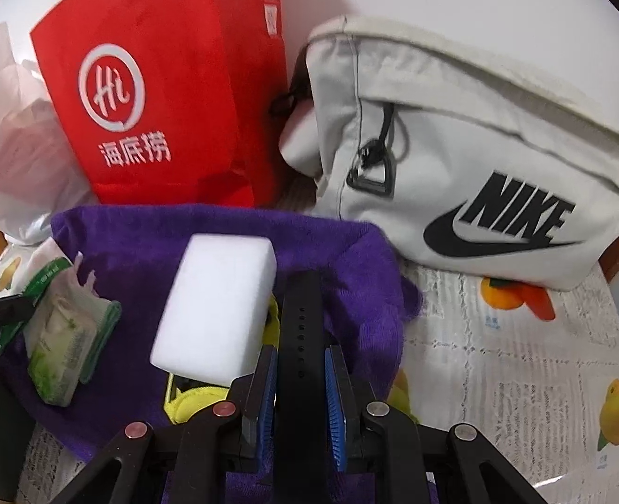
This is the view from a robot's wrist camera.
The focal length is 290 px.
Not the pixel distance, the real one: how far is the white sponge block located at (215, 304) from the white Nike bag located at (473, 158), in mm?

Around 174 mm

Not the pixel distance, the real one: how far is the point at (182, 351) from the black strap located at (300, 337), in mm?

Around 58 mm

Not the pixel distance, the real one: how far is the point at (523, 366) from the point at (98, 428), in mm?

Around 310 mm

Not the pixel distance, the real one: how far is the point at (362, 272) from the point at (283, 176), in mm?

Around 149 mm

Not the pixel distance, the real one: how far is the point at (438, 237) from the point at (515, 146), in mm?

Around 88 mm

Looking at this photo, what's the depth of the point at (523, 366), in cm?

Around 15.9 cm

